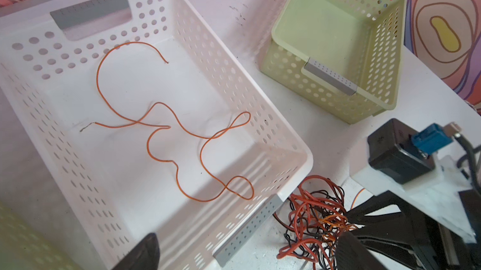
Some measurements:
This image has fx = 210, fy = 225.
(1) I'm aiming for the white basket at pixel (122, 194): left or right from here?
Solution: left
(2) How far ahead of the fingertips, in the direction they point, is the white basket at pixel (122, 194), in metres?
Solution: 0.132
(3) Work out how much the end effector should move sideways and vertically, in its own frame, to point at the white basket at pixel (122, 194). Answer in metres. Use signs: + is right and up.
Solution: -0.147, -0.094
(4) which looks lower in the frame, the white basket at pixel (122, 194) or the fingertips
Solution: the fingertips
